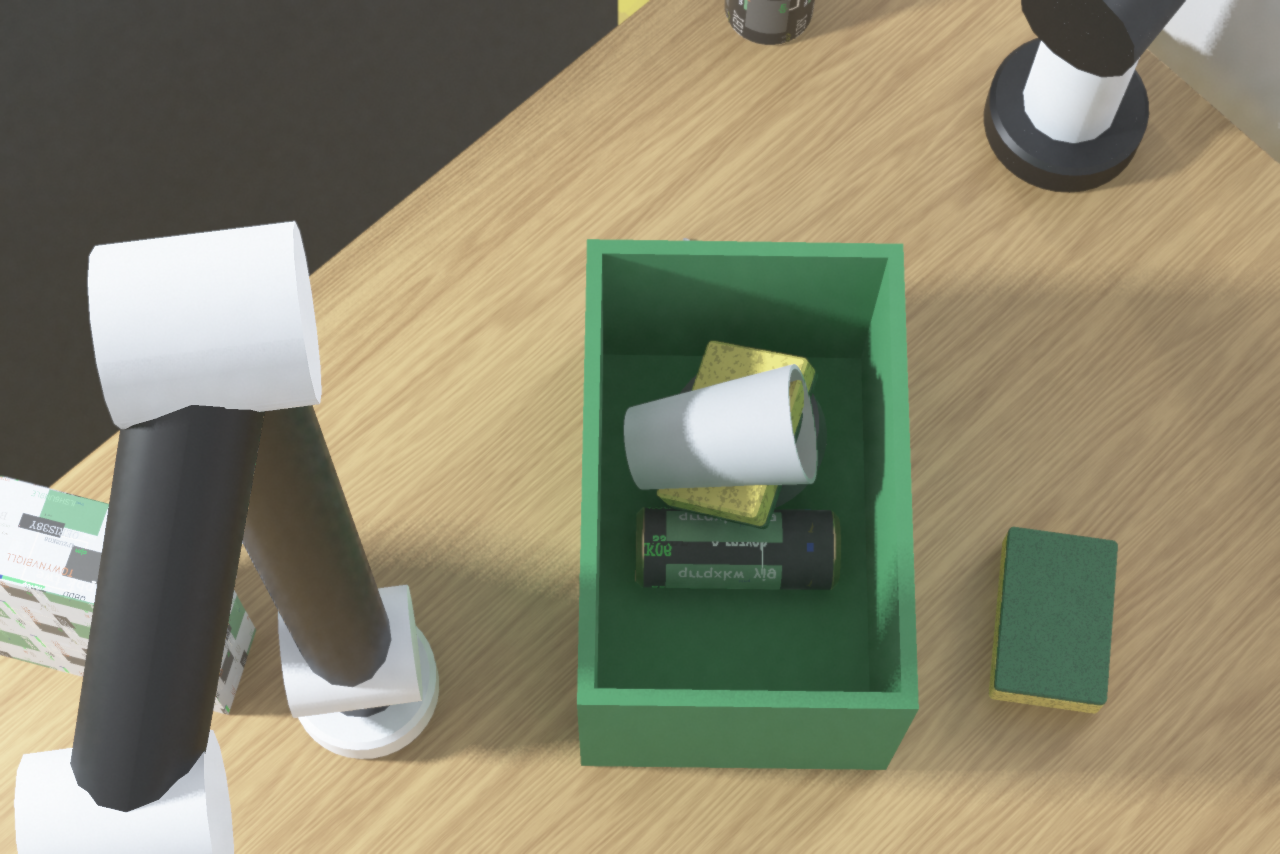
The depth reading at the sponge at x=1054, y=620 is one hundred forty-nine centimetres.
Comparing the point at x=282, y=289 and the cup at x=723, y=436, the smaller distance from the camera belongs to the point at x=282, y=289.
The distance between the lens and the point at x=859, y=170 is one hundred sixty-four centimetres.
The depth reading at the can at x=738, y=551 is one hundred forty-eight centimetres.
